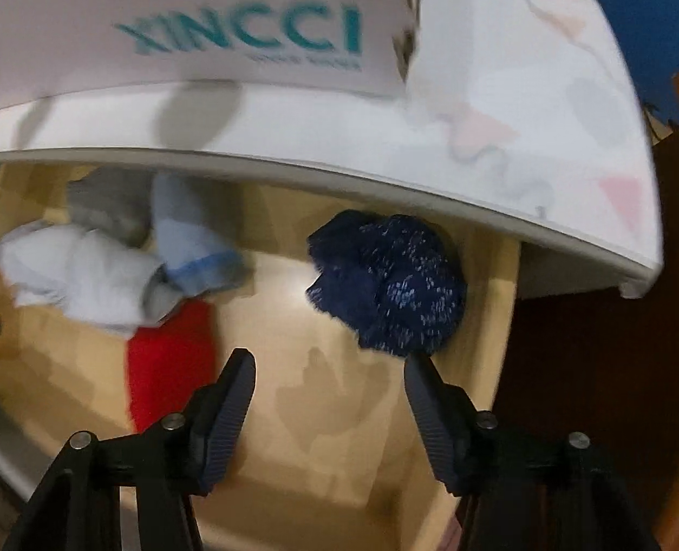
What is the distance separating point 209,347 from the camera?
0.678 feet

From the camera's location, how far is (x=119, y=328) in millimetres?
182

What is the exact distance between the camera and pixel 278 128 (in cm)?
9.4

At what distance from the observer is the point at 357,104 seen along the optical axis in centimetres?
9.4

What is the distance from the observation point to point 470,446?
6.9 cm

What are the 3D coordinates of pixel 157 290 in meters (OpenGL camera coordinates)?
(-0.115, -0.010, -0.189)

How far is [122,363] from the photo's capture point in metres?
0.223

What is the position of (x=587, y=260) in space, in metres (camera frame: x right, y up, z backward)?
(0.087, 0.005, -0.093)

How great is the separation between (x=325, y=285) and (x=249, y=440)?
127 mm

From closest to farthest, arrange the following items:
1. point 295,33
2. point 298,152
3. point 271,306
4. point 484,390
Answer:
point 295,33 < point 298,152 < point 484,390 < point 271,306

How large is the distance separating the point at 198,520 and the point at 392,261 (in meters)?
0.195

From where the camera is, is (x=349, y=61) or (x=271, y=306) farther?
(x=271, y=306)

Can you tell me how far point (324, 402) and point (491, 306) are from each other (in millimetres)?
128

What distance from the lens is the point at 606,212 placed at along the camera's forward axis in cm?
8.9

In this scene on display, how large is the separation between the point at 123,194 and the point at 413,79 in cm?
21.8

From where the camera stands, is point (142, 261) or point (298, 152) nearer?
point (298, 152)

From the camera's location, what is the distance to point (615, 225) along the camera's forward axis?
0.088 metres

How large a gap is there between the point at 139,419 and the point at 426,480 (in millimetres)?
175

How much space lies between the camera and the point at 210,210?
192mm

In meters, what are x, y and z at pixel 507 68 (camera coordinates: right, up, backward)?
(0.063, 0.077, -0.095)

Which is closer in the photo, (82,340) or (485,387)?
(485,387)

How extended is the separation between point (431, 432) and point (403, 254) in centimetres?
12.2

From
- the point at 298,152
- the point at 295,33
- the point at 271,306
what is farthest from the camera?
the point at 271,306
